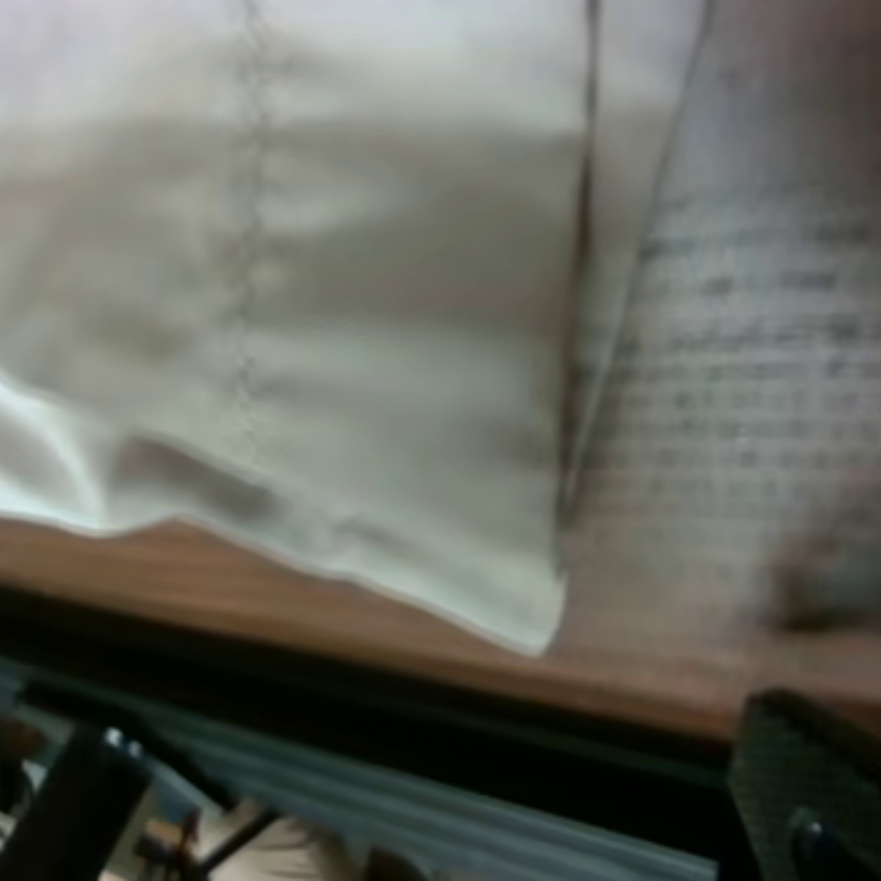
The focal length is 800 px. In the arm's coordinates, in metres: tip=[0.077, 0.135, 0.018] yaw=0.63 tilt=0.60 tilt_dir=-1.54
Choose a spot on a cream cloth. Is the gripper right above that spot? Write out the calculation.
Cream cloth: pixel (96, 267)
Going straight down, the gripper lands at: (427, 563)
Error right in the picture ~ -0.045 m
Error up in the picture ~ 0.034 m
Picture right, in the arm's axes = (cos(yaw), sin(yaw)) = (cos(0.63), sin(0.63)) = (0.808, 0.589)
Picture up, in the arm's axes = (-sin(yaw), cos(yaw)) = (-0.589, 0.808)
Move = error right * picture right + error up * picture up = -0.045 * (0.808, 0.589) + 0.034 * (-0.589, 0.808) = (-0.056, 0.001) m
Target = tip + move = (0.077, 0.135) + (-0.056, 0.001) = (0.021, 0.136) m
Distance to move = sqrt((-0.056)**2 + 0.001**2) = 0.056 m
Lined up (within 0.02 m)? 0.056 >= 0.02, so no
